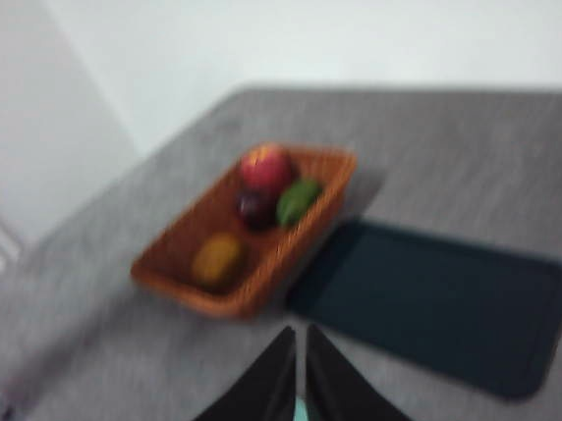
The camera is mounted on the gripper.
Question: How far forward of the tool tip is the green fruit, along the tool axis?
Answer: 433 mm

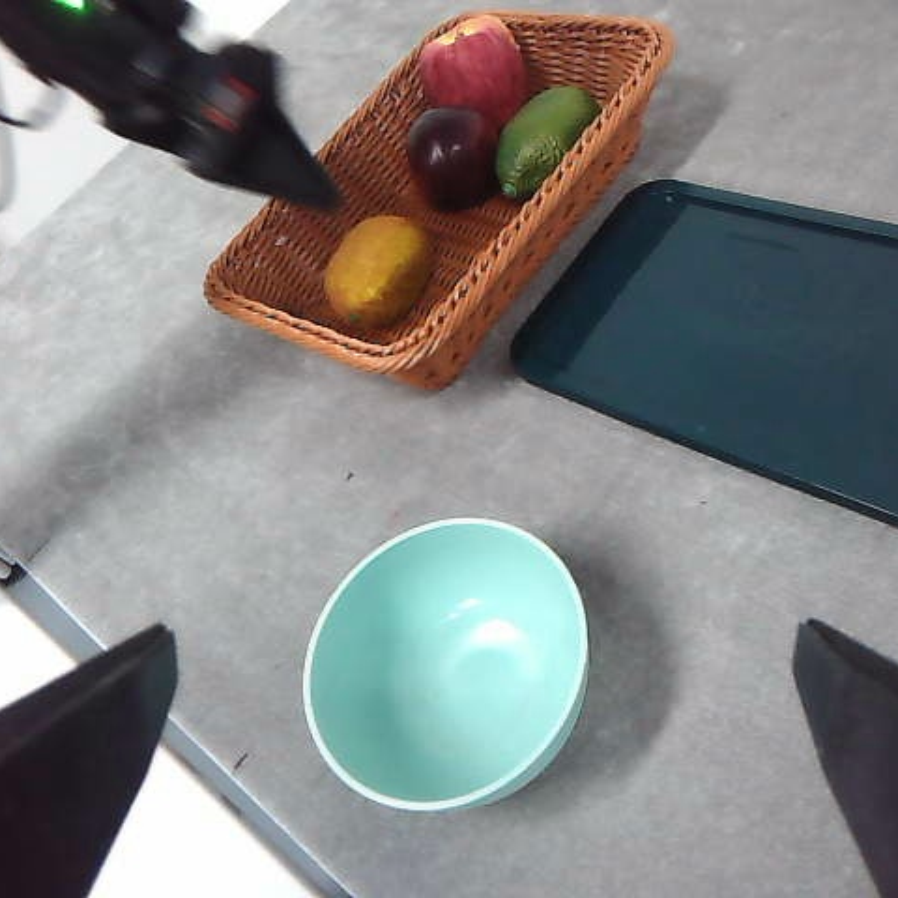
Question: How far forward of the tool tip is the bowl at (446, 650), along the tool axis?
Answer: 224 mm

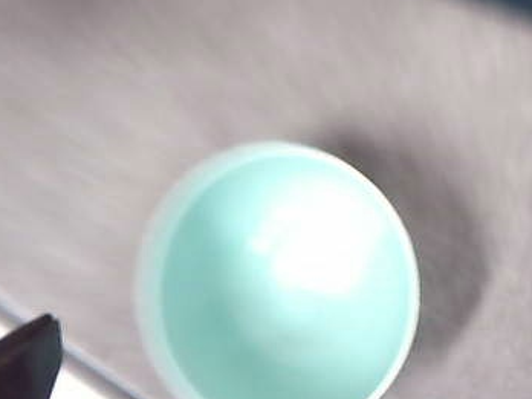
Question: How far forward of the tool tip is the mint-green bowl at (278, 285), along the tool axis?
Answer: 190 mm

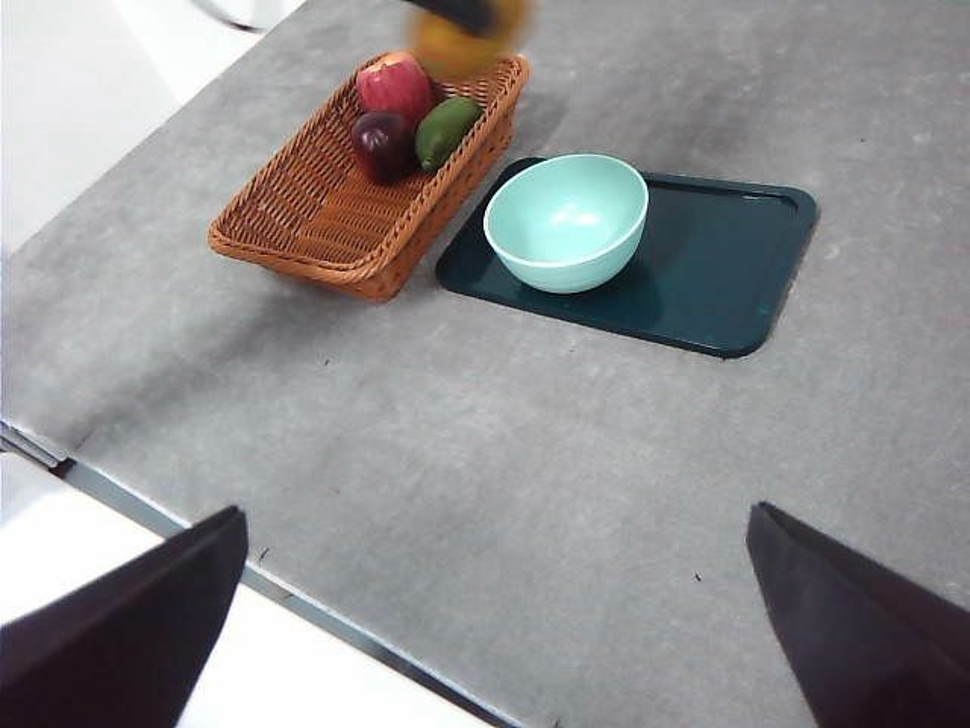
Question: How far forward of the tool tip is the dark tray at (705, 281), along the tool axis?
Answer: 374 mm

